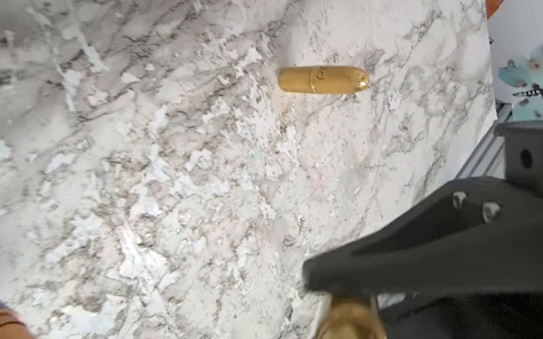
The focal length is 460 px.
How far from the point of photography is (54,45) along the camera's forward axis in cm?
23.5

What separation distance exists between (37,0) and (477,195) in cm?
21.0

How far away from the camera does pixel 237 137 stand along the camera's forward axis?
0.321 meters

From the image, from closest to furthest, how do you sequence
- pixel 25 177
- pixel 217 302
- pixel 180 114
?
pixel 25 177 < pixel 180 114 < pixel 217 302

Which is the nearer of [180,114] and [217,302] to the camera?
[180,114]

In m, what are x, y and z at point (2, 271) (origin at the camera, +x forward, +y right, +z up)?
(0.236, -0.119, -0.041)

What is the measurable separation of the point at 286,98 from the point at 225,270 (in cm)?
12.2

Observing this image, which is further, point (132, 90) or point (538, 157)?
point (132, 90)

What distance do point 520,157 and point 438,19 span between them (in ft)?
1.382

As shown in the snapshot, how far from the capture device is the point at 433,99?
0.524 meters

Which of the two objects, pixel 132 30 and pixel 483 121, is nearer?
pixel 132 30

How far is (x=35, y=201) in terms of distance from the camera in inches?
9.48

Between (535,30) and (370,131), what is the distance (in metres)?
0.425

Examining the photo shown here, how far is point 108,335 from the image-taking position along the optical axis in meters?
0.278

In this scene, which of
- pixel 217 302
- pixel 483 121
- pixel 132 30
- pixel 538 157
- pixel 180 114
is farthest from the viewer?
pixel 483 121

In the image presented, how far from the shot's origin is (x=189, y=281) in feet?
1.018

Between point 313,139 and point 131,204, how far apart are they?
0.157 metres

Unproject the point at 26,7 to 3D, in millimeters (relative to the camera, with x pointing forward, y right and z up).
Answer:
(224, -110, 71)

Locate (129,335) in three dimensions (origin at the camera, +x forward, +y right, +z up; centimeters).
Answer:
(28.6, -7.6, -8.5)

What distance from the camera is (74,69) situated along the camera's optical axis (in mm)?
243

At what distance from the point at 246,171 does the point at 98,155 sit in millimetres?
104

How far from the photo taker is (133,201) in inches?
10.86

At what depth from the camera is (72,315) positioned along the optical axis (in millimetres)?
261
